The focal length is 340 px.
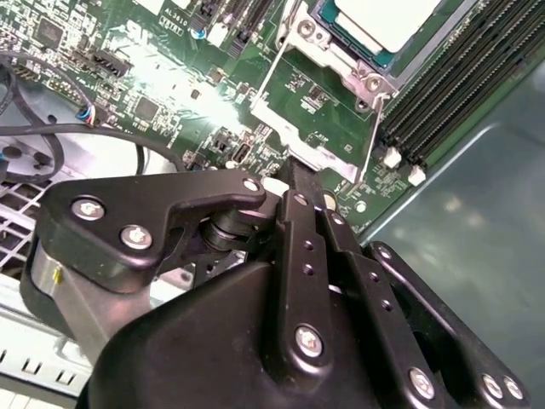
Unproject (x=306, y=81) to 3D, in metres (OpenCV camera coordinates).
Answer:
(0.019, -0.067, 0.187)

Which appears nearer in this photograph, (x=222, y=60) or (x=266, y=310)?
(x=266, y=310)

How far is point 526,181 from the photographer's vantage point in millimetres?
159

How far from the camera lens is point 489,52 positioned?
0.580 ft

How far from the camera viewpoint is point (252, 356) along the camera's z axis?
0.213 feet

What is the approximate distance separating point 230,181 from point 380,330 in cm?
6.5

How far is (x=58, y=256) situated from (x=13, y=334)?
0.149 m

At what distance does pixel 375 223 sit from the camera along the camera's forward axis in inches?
9.27

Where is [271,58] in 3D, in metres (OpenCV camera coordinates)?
(0.000, -0.077, 0.181)

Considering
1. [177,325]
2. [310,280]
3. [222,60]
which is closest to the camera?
[177,325]

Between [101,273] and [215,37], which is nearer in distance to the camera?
[101,273]

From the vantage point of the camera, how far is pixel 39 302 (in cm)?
8.1

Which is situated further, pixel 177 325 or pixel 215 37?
pixel 215 37

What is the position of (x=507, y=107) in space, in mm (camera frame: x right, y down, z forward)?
(132, -53, 187)

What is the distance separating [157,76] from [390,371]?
18.0 centimetres

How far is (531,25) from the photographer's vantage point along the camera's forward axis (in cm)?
17.0

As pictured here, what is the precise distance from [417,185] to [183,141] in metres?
0.151

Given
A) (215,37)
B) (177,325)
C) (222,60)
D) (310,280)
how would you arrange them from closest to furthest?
(177,325) < (310,280) < (215,37) < (222,60)

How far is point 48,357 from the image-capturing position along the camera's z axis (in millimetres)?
185

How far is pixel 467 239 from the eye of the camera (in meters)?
0.199

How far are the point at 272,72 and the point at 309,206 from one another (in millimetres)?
93

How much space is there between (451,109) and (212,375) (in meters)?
0.194

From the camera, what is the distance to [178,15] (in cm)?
17.0
